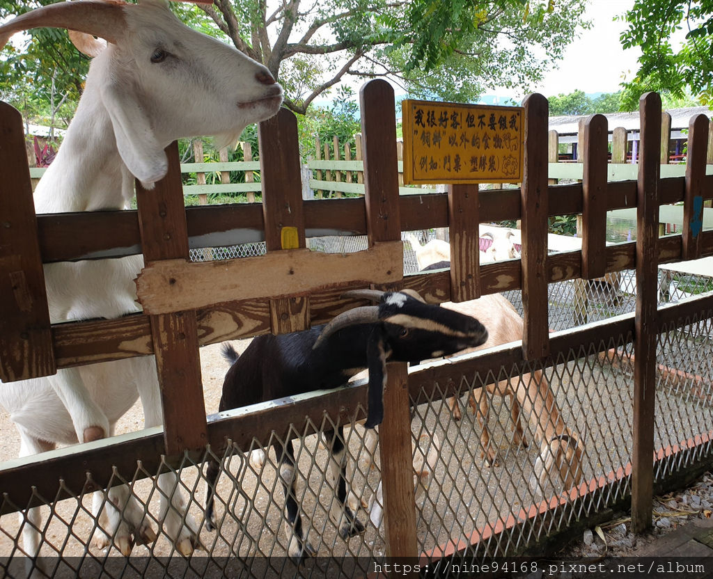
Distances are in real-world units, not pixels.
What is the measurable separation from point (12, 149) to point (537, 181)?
1942 millimetres

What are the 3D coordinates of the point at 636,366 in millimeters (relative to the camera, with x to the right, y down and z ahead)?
(1487, 408, 2783)

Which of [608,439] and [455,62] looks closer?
[608,439]

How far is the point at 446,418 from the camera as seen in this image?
466 centimetres

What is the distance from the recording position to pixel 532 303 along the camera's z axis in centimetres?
238

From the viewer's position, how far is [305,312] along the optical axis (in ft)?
6.23

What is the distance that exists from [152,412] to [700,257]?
308 centimetres

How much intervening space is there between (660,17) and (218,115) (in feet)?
18.8

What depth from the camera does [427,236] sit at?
9.52 metres

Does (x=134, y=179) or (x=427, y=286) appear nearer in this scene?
(x=134, y=179)

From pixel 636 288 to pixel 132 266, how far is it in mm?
2450

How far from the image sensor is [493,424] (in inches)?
176

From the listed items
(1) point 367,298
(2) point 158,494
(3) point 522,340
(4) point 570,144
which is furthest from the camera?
(4) point 570,144

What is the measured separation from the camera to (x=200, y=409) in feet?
5.72

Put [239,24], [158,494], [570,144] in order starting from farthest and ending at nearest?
[570,144]
[239,24]
[158,494]

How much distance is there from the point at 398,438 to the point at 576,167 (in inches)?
184

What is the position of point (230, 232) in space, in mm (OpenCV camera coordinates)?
(-423, -191, 1768)

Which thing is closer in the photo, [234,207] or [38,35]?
[234,207]

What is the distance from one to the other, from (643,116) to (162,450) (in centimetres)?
258

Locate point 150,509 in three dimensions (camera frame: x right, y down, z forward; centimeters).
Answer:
(-126, 135, 322)

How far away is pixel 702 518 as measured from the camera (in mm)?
2992

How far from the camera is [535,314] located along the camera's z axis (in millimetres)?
2406

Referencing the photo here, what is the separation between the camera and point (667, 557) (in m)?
2.68
